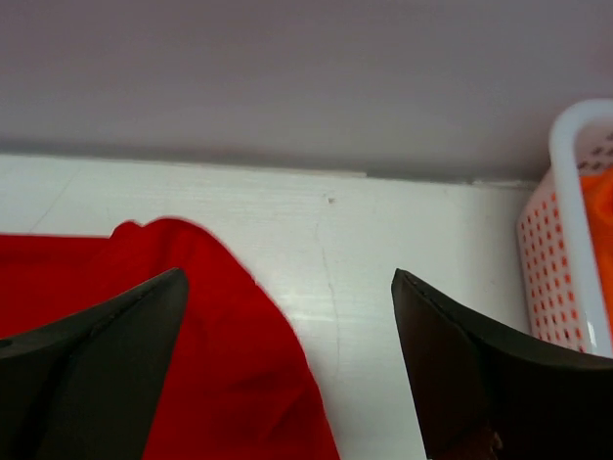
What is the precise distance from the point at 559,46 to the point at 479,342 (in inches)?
7.33

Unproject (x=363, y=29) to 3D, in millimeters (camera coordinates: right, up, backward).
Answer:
(28, 97, -187)

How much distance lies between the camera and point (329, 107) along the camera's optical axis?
24.5cm

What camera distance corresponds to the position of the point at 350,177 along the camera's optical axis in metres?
0.317

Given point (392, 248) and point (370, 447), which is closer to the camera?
point (370, 447)

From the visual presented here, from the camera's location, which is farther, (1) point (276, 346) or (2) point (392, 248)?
(2) point (392, 248)

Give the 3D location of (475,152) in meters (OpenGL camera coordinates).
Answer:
(0.129, 0.059, -0.292)

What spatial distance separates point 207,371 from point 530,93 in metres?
0.268

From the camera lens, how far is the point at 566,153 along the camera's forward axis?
0.219 m

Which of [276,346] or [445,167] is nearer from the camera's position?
[276,346]

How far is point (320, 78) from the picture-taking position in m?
0.220

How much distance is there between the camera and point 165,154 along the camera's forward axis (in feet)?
0.997

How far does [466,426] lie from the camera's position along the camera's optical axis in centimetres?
8.3

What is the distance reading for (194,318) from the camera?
0.880 feet

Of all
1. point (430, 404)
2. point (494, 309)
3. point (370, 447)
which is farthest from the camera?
point (494, 309)

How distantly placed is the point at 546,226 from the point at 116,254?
298mm

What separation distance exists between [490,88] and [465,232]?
12.2cm

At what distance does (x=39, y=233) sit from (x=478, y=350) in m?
0.312

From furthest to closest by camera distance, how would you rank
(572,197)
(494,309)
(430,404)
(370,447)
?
(494,309)
(370,447)
(572,197)
(430,404)

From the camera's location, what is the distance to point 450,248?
0.304m

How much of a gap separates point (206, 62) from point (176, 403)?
0.212 m

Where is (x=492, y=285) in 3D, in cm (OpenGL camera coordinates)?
(14.5, -4.3, -29.7)

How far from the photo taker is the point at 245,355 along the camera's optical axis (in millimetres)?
262
